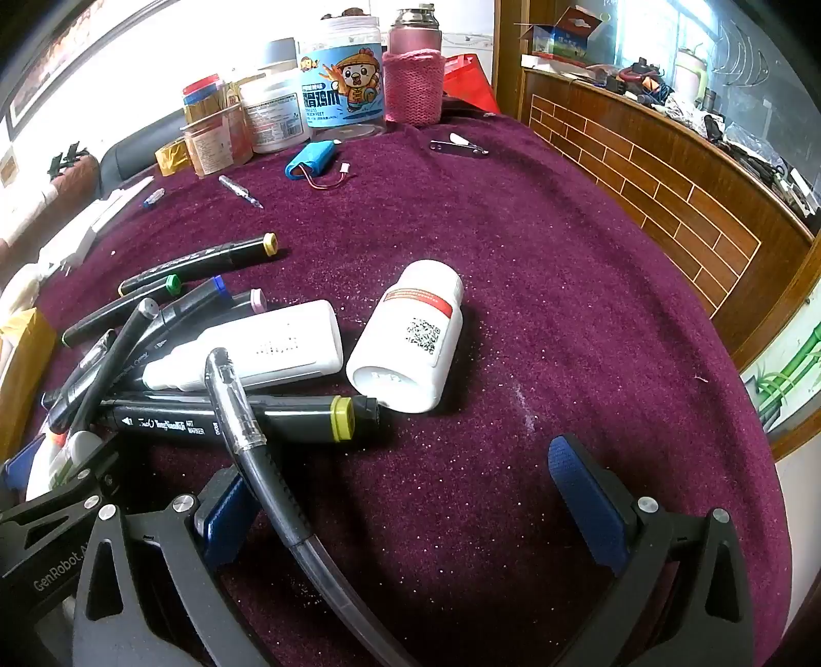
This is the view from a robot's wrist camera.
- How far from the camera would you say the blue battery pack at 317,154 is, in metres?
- 0.249 metres
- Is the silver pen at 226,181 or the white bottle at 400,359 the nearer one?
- The white bottle
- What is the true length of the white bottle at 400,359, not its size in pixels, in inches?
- 2.3 inches
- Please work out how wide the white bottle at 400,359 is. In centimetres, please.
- 3.1 centimetres
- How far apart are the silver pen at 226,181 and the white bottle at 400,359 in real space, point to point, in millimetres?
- 311 millimetres
